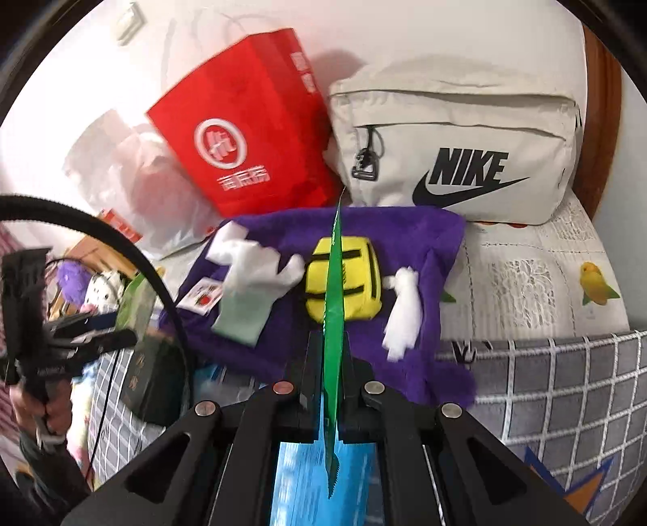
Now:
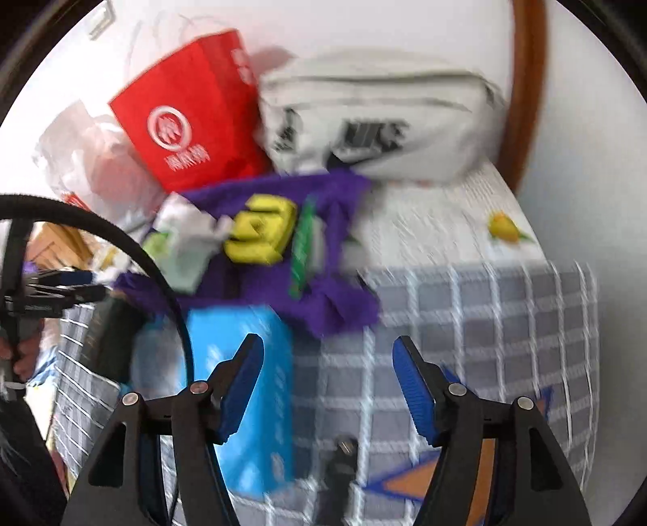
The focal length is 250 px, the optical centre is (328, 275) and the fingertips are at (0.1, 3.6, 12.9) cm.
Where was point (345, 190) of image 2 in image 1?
[441, 235]
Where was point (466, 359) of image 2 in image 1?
[549, 442]
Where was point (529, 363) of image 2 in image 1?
[599, 442]
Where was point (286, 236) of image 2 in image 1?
[370, 287]
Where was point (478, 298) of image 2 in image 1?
[572, 379]
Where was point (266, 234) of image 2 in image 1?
[347, 286]
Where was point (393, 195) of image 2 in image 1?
[486, 237]
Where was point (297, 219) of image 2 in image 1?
[383, 265]
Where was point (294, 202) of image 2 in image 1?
[376, 242]
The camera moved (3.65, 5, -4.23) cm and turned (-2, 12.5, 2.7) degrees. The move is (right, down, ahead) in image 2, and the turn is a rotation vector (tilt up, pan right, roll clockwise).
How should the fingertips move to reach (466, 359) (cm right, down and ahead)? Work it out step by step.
Same point in image 1: (549, 442)
Lens distortion: too large to triangulate
Depth by eye ≈ 19.2 cm
Right of the camera ≈ 12.4 cm
Down from the camera ≈ 7.6 cm
Offset = (right, down, depth) - fingertips = (12.4, 7.6, 19.2) - (0.1, 3.6, 12.9) = (12.3, 4.0, 6.3) cm
Would closing now pinch that exact spot? no
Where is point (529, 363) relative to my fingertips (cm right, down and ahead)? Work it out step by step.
Same point in image 1: (599, 442)
Lens distortion: too large to triangulate
Depth by eye ≈ 17.0 cm
Right of the camera ≈ 19.3 cm
Down from the camera ≈ 8.5 cm
Offset = (right, down, depth) - fingertips = (19.3, 8.5, 17.0) - (0.1, 3.6, 12.9) = (19.2, 4.9, 4.1) cm
Would closing now pinch that exact spot? no
